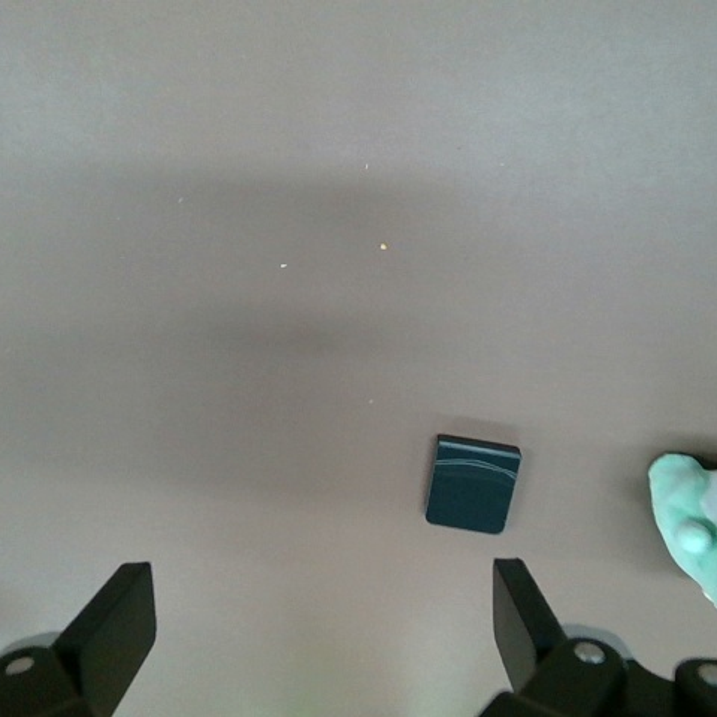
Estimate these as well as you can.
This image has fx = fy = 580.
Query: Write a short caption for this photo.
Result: A small dark box-like object and a soft-looking item rest on a plain surface near a gripper.
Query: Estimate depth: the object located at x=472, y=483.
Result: It's about 50.4 cm away.
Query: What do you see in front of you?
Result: I see a plain greyish surface with a small dark teal rectangular object, part of a mint-green plush-looking item at the right edge, and two black gripper fingers at the bottom.
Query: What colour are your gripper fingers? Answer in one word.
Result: Black
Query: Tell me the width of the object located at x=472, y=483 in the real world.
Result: Around 7.3 cm, I'd say.
